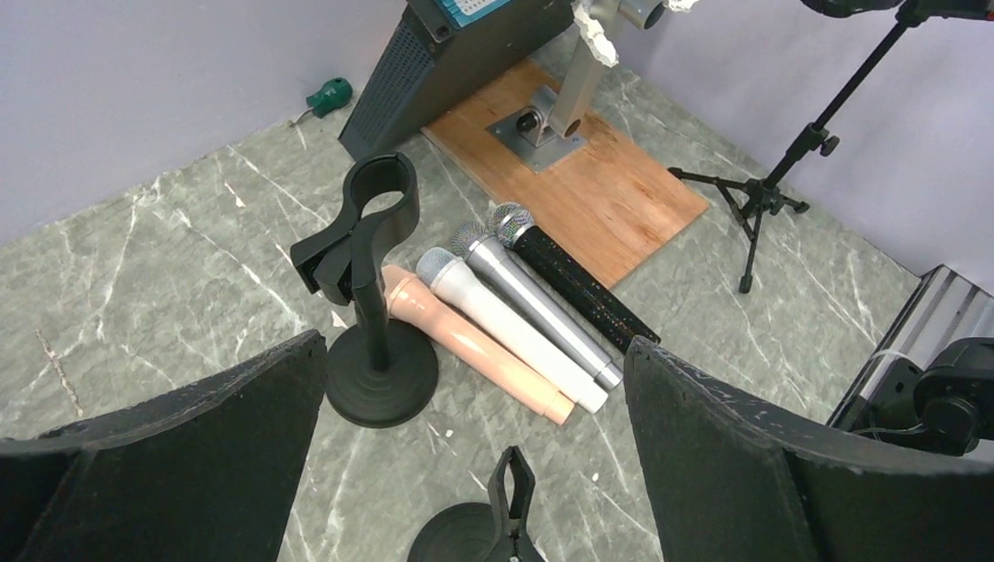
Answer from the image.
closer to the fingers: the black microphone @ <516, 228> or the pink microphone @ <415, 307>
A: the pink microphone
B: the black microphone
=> A
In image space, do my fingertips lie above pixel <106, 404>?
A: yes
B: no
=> A
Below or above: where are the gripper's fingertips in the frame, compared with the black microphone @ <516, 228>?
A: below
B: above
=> A
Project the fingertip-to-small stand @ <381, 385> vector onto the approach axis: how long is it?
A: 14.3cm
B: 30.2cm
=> A
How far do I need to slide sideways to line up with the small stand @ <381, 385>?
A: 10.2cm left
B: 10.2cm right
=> A
